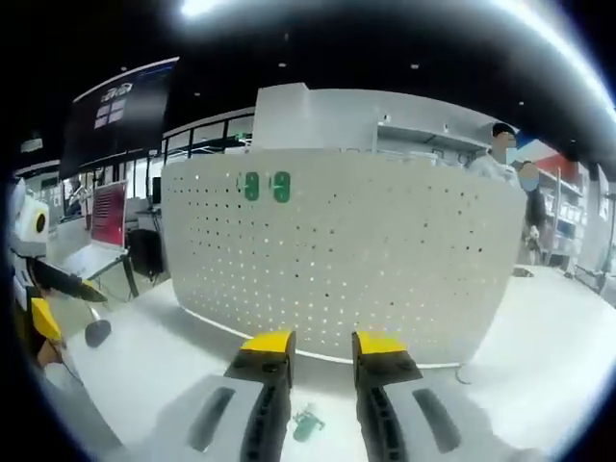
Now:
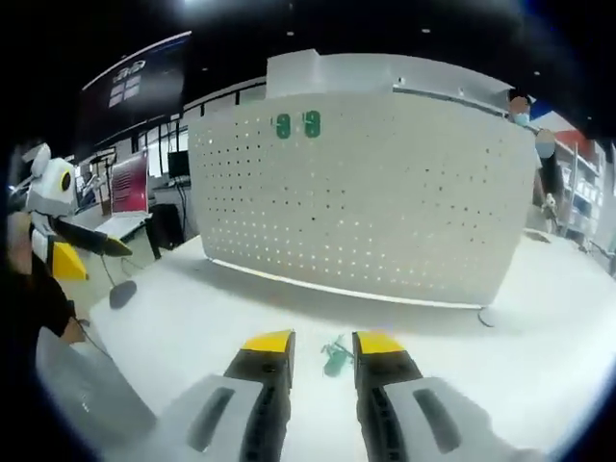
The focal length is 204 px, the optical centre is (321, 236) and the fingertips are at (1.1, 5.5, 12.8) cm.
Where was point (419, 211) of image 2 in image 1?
[396, 271]
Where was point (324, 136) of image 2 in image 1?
[295, 199]
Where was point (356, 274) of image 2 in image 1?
[329, 331]
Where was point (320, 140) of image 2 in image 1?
[289, 203]
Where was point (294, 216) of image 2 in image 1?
[264, 275]
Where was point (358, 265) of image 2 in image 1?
[332, 321]
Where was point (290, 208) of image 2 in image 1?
[261, 267]
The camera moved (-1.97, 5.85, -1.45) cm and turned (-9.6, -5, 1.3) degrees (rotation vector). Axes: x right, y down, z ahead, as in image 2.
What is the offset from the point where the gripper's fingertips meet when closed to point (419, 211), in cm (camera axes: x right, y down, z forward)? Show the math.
Same point in image 1: (396, 271)
Lens distortion: too large to triangulate
Estimated depth ≈ 29.5 cm
Right of the camera ≈ 15.5 cm
Down from the camera ≈ -4.0 cm
Offset = (right, down, depth) - fingertips = (15.5, -4.0, 29.5) - (1.1, 5.5, 12.8) = (14.4, -9.5, 16.7) cm
Is that point where the fingertips would close? no
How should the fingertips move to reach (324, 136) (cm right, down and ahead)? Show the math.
Same point in image 1: (295, 199)
Lens distortion: too large to triangulate
Estimated depth ≈ 29.2 cm
Right of the camera ≈ 0.6 cm
Down from the camera ≈ -15.7 cm
Offset = (right, down, depth) - fingertips = (0.6, -15.7, 29.2) - (1.1, 5.5, 12.8) = (-0.5, -21.2, 16.4) cm
Is that point where the fingertips would close? no
